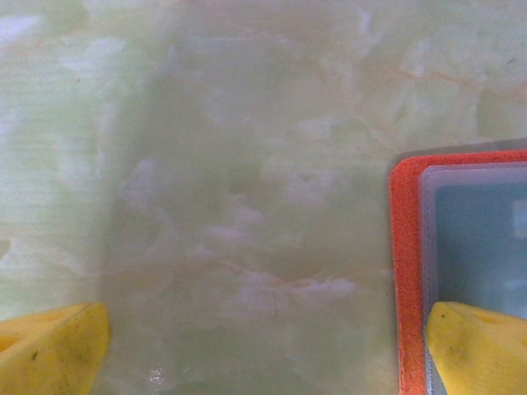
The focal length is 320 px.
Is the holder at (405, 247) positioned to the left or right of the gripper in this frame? For the holder at (405, 247), it's right.
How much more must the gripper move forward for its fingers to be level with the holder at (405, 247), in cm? Looks like 1.0 cm.
